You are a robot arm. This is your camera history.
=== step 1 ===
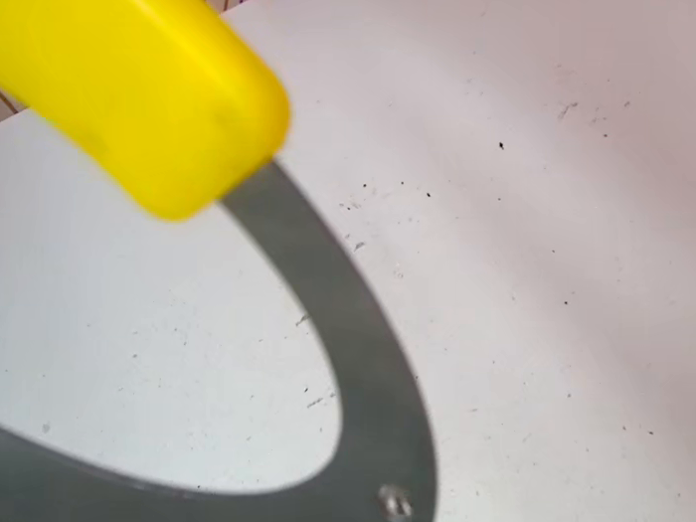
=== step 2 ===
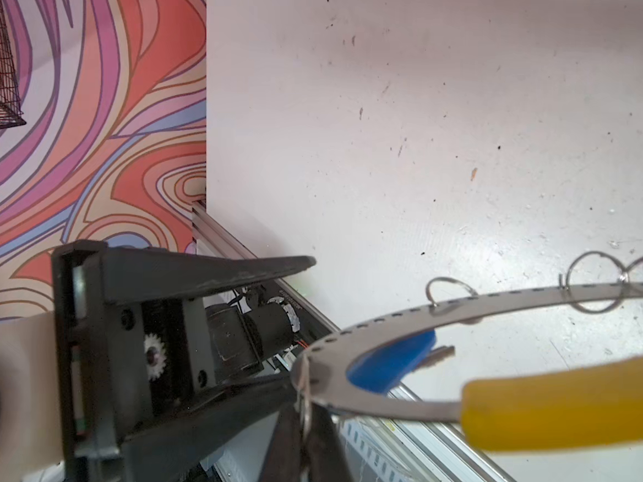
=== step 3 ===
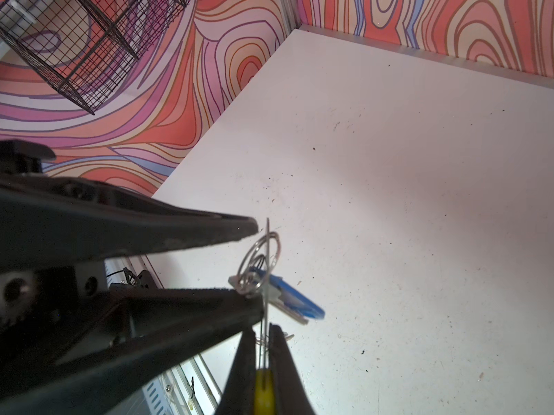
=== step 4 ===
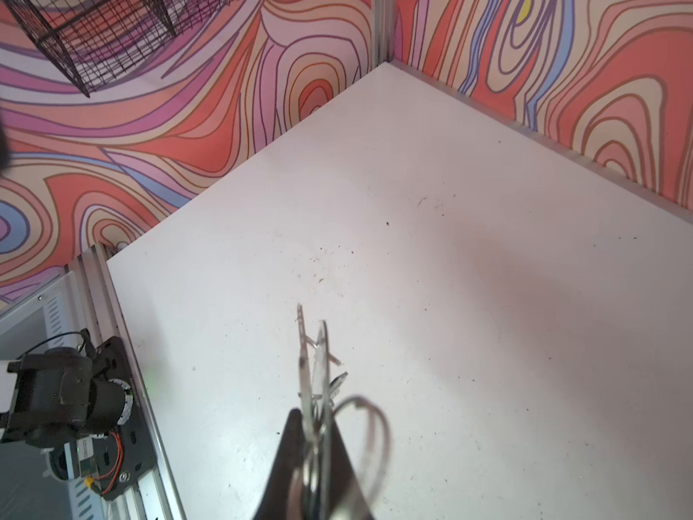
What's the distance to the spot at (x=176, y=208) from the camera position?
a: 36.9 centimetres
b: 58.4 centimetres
b

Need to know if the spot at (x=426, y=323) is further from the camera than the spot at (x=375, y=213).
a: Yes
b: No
b

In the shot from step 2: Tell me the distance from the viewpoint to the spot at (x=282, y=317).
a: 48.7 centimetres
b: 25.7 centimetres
a

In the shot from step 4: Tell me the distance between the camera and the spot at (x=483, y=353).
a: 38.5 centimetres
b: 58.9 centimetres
a

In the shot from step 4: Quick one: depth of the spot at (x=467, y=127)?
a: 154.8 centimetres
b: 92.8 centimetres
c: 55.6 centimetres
c

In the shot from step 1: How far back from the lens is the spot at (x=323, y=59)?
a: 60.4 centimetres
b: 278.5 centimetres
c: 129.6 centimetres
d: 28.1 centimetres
a

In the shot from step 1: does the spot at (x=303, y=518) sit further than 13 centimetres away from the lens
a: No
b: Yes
a

